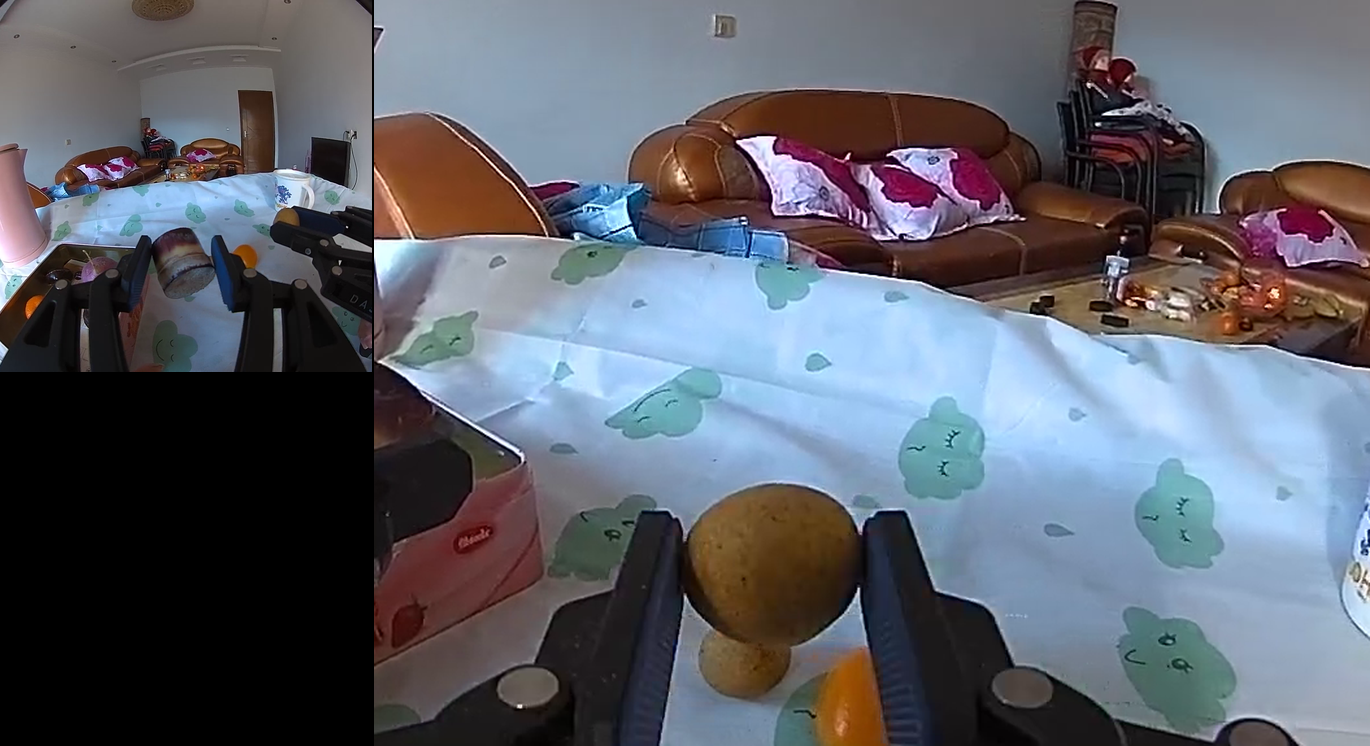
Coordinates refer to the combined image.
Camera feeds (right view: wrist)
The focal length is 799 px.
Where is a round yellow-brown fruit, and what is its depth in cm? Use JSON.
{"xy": [772, 562], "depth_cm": 11.0}
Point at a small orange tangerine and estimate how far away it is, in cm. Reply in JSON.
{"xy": [854, 715], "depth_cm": 19.6}
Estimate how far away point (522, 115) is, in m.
2.581
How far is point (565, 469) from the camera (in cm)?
36.1
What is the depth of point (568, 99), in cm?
265.6
